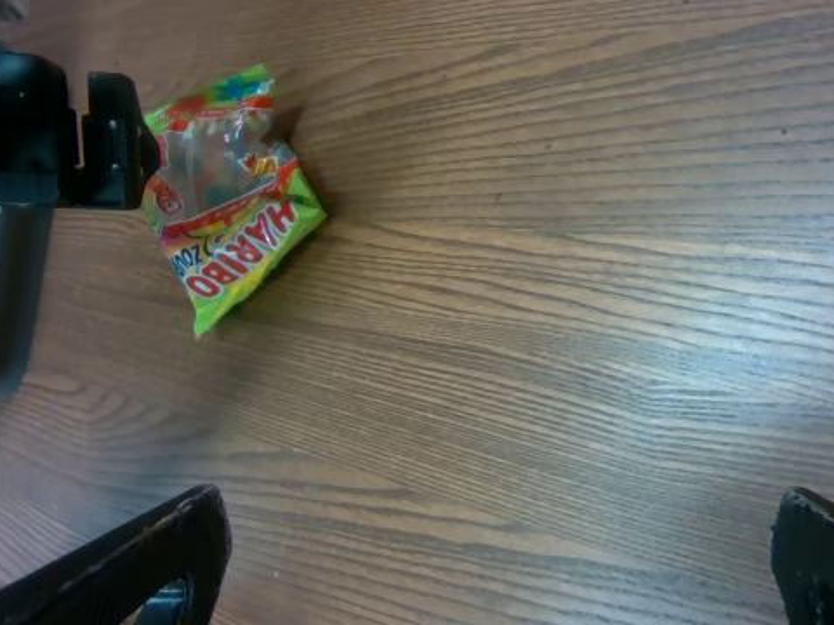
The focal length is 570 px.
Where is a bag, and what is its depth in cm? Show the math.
Position in the image: (225, 191)
Edges: (188, 97), (264, 278)
Apparent size = √((264 - 188)² + (278 - 97)²) = 196 px
True size ≈ 14.1 cm
Distance = focal length · true size / apparent size = 570 · 14.1 / 196 = 41.0 cm
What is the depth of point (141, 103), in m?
0.52
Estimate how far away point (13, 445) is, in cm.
54.2
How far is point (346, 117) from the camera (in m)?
0.41
